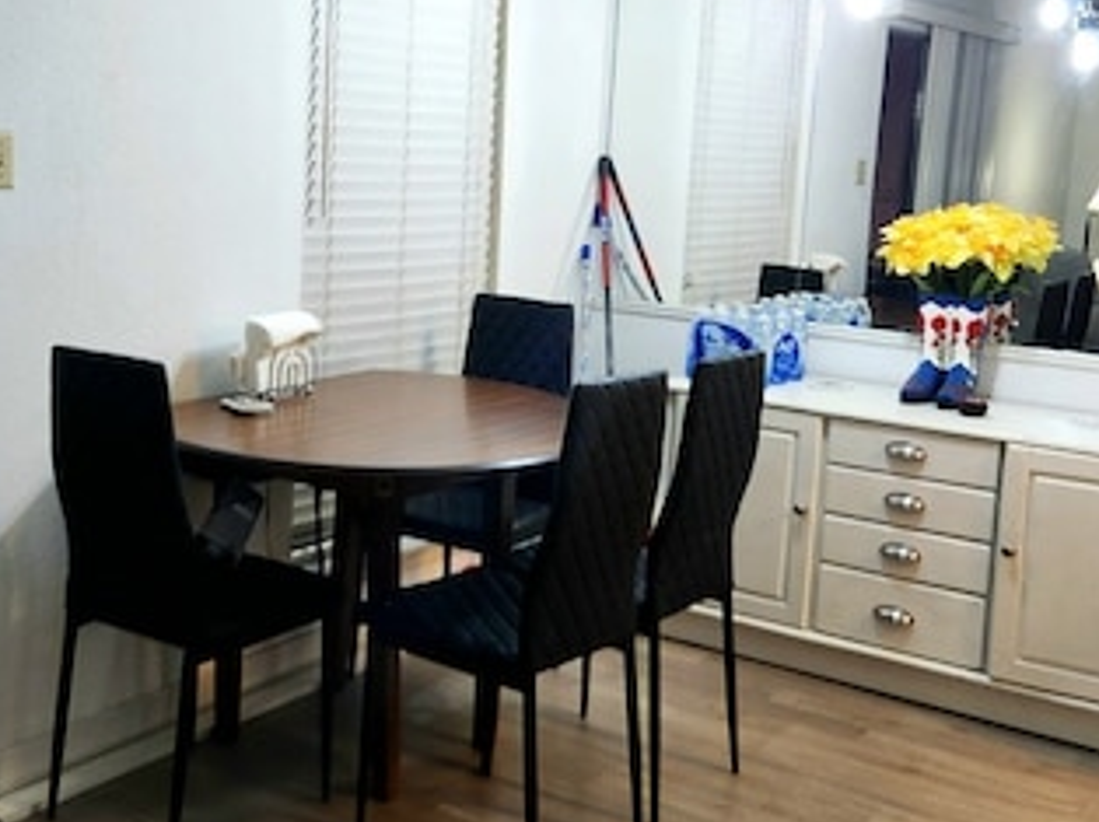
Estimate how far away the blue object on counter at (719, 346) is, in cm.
411.7
